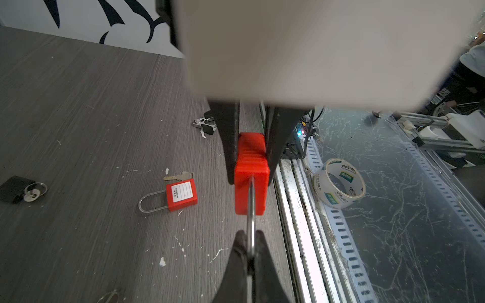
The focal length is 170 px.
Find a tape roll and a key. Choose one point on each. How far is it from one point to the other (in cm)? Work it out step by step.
Tape roll: at (339, 172), depth ≈ 38.3 cm
Key: at (187, 175), depth ≈ 32.0 cm
Difference in the image plane ≈ 32.0 cm
Depth difference = 38.3 − 32.0 = 6.3 cm
Distance = √(difference in the image plane² + depth difference²) = √(32.0² + 6.3²) = 32.6 cm
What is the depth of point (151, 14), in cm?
50.2
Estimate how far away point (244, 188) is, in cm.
10.5
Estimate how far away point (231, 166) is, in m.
0.107
